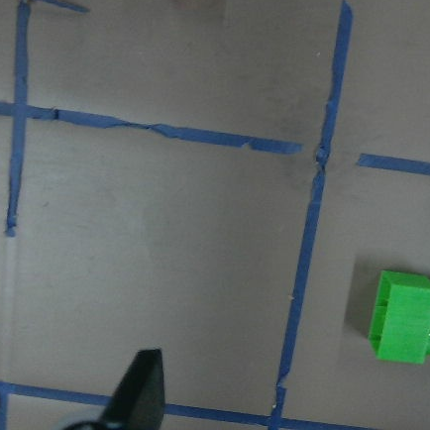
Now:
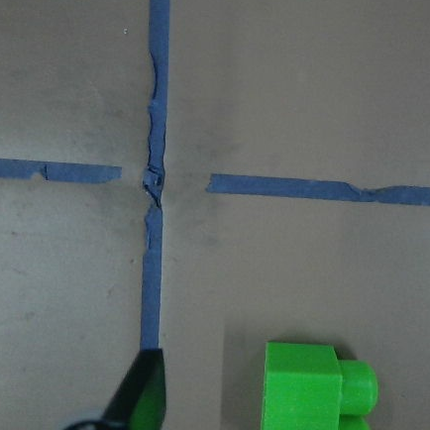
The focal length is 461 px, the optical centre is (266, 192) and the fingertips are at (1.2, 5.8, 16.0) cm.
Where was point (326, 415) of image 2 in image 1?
[425, 315]
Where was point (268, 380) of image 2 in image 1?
[392, 291]
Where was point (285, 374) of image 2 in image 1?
[403, 287]
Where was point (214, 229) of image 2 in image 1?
[357, 190]
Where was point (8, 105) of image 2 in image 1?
[234, 98]
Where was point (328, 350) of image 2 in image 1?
[424, 278]
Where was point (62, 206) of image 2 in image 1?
[260, 168]
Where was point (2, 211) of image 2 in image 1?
[220, 168]
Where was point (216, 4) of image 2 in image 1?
[378, 41]
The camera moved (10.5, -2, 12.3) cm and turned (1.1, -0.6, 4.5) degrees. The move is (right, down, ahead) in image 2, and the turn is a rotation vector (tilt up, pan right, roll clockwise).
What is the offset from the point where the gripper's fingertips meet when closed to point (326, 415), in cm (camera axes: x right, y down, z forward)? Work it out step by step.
In image 1: (425, 315)
Lens distortion: small
Without the rotation = (425, 315) rotated by (-1.1, 0.6, -4.5) degrees = (441, 312)
Parallax in x = 441 - 326 = 115 px
Pixels from centre = 441 - 266 = 175 px
Depth = (focal length * move right - pixels from centre * move ahead) / parallax = (461 * 10.5 - 175 * 12.3) / 115 = (4840.5 - 2152.5) / 115 = 2688 / 115 = 23.4 cm
Right of the camera = (x - centre x) * depth / focal length = (326 - 266) * 23.4 / 461 = 3.0 cm
Down from the camera = (y - centre y) * depth / focal length = (415 - 192) * 23.4 / 461 = 11.3 cm
From the fingertips = (right, down, depth) - fingertips = (3.0, 11.3, 23.4) - (1.2, 5.8, 16.0) = (1.8, 5.5, 7.4) cm
Between the fingers? no
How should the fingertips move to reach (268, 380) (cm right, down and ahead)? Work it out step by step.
In image 1: (392, 291)
Lens distortion: small
Without the rotation = (392, 291) rotated by (-1.1, 0.6, -4.5) degrees = (406, 290)
Parallax in x = 406 - 268 = 138 px
Pixels from centre = 406 - 266 = 140 px
Depth = (focal length * move right - pixels from centre * move ahead) / parallax = (461 * 10.5 - 140 * 12.3) / 138 = (4840.5 - 1722) / 138 = 3118.5 / 138 = 22.6 cm
Right of the camera = (x - centre x) * depth / focal length = (268 - 266) * 22.6 / 461 = 0.1 cm
Down from the camera = (y - centre y) * depth / focal length = (380 - 192) * 22.6 / 461 = 9.2 cm
From the fingertips = (right, down, depth) - fingertips = (0.1, 9.2, 22.6) - (1.2, 5.8, 16.0) = (-1.1, 3.4, 6.6) cm
Between the fingers? no
